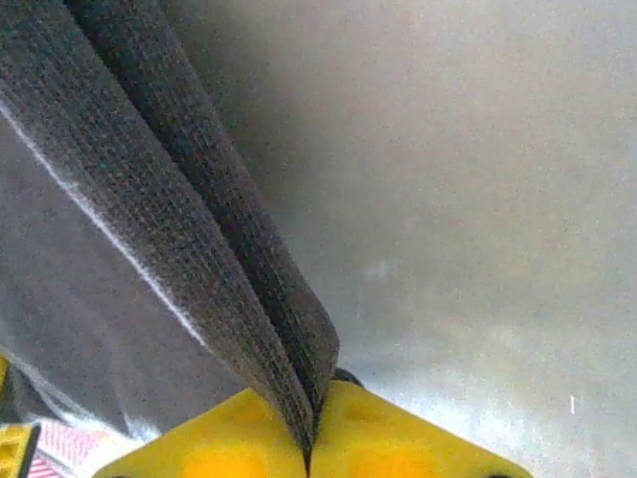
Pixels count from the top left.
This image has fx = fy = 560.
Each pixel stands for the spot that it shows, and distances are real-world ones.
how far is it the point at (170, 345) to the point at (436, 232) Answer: 3.3 inches.
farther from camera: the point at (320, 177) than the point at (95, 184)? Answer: Yes.
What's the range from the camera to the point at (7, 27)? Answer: 2.5 inches.
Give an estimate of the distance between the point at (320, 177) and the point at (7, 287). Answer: 4.2 inches.
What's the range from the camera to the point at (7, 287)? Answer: 5.9 inches.
